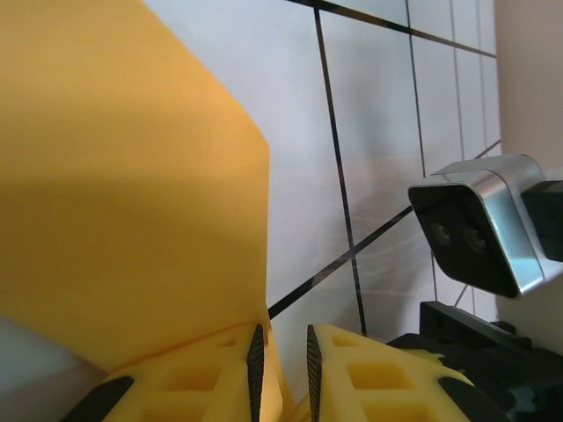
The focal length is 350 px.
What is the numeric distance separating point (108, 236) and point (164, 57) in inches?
1.71

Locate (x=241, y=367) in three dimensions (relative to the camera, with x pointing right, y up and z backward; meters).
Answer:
(-0.008, -0.031, -0.069)

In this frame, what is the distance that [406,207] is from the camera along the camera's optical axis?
19.8 cm

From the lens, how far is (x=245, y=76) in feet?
0.339

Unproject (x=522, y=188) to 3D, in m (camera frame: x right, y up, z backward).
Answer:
(0.072, 0.007, -0.102)

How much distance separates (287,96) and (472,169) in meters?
0.067

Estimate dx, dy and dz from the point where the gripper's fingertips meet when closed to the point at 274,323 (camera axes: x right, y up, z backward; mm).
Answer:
(-3, -2, -19)

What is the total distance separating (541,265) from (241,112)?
0.101m

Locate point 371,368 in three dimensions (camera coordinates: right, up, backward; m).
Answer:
(0.019, -0.032, -0.071)

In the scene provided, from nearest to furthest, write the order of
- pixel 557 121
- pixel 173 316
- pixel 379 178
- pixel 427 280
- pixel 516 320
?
pixel 173 316 → pixel 516 320 → pixel 379 178 → pixel 427 280 → pixel 557 121

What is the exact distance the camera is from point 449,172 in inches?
4.93

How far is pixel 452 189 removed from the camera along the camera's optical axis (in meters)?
0.112

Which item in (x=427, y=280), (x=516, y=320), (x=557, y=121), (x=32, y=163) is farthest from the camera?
(x=557, y=121)

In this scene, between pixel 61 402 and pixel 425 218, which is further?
pixel 425 218

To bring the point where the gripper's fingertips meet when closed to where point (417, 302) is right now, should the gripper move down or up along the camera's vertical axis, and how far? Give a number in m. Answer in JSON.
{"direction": "down", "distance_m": 0.021}

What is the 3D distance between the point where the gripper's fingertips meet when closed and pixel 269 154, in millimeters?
54

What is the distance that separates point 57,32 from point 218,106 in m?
0.038

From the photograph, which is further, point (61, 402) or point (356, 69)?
point (356, 69)

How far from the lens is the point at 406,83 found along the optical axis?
0.200 metres

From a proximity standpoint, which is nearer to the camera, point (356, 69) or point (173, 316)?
point (173, 316)

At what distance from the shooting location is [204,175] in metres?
0.087

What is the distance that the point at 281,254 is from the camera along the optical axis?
0.115 metres

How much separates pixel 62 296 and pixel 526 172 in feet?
0.407

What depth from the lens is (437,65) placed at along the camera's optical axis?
243 millimetres

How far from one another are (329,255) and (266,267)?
39 mm

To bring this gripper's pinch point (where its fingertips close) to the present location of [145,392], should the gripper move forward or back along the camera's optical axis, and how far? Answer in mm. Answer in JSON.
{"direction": "back", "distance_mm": 34}

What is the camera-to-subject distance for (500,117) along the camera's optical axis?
0.445 m
